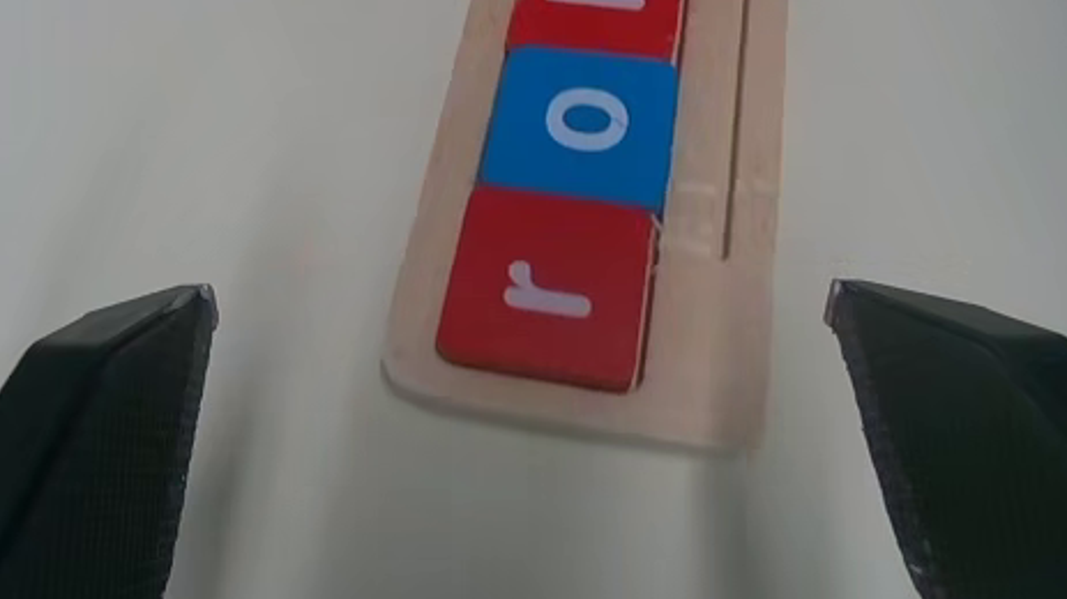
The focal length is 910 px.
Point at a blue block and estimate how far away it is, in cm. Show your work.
Pixel: (581, 125)
Edges: (493, 109), (670, 138)
Apparent span = √((670 − 493)² + (138 − 109)²) = 179 px
Real span ≈ 2.8 cm
Depth = focal length × real span / apparent span = 910 × 2.8 / 179 = 14.2 cm
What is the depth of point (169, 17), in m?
0.176
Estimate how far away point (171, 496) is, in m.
0.091
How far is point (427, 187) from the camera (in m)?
0.145
